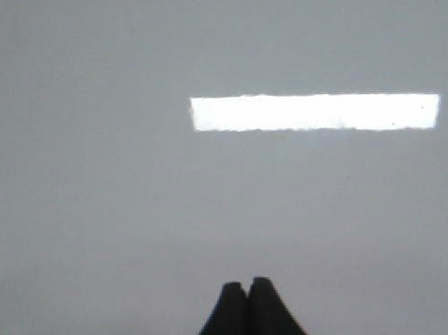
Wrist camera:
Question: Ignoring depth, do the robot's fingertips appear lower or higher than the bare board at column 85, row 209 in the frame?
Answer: lower

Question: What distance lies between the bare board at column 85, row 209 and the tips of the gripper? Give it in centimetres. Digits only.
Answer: 28.5

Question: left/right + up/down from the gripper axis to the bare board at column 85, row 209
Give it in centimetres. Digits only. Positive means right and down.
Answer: (-12.8, 7.4)

